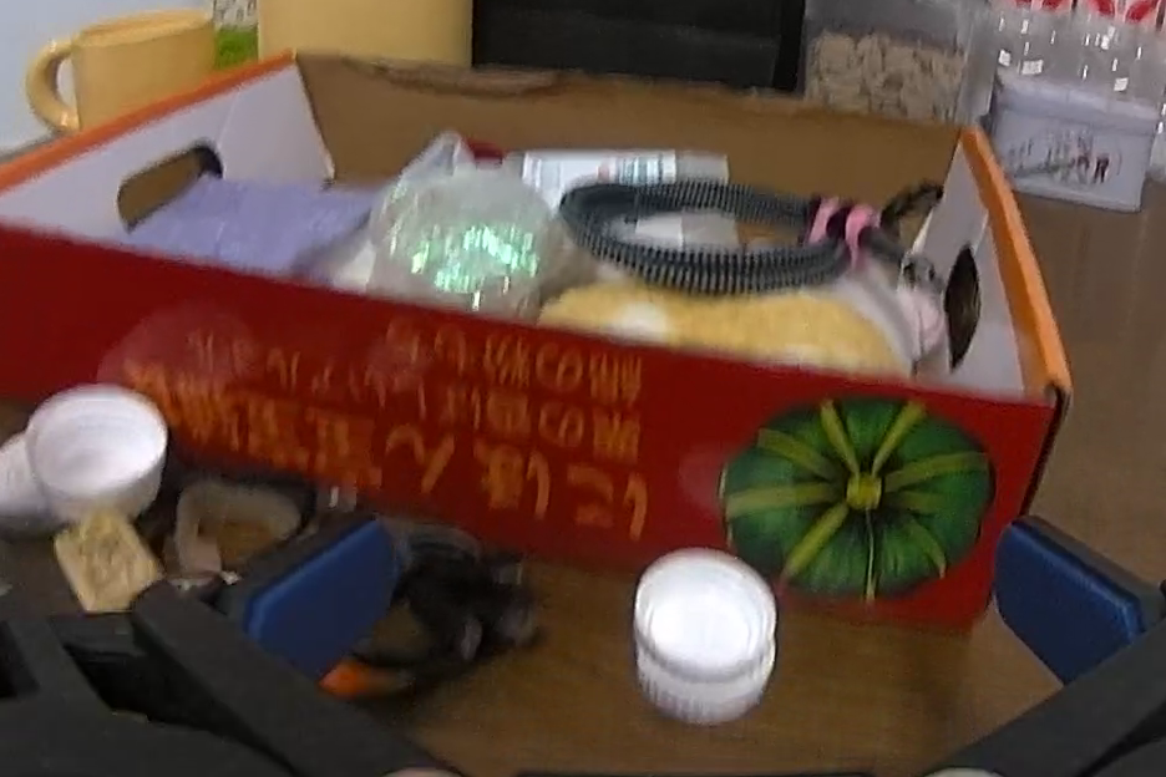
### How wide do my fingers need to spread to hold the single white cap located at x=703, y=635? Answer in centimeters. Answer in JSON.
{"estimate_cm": 3.0}

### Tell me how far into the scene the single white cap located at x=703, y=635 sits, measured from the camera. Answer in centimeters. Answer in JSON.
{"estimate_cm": 18.1}

